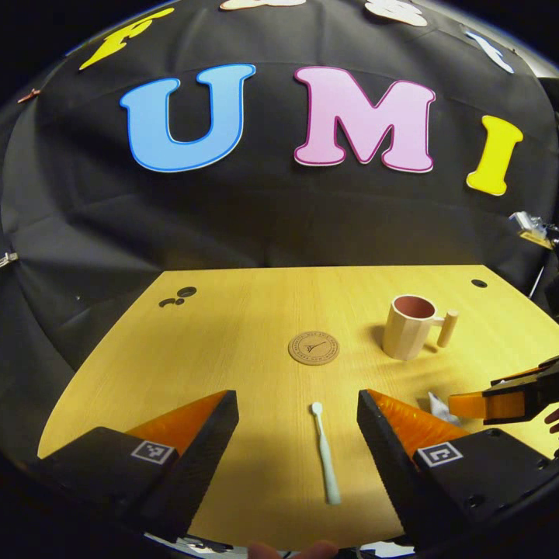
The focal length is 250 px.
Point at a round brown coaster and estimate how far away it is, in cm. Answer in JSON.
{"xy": [313, 348], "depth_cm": 42.2}
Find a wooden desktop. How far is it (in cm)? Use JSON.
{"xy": [238, 341], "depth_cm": 44.0}
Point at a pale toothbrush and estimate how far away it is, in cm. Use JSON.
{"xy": [325, 451], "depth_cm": 23.6}
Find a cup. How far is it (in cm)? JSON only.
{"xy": [410, 326], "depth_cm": 34.6}
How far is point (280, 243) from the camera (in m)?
0.664
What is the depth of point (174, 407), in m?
0.290
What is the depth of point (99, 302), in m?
0.588
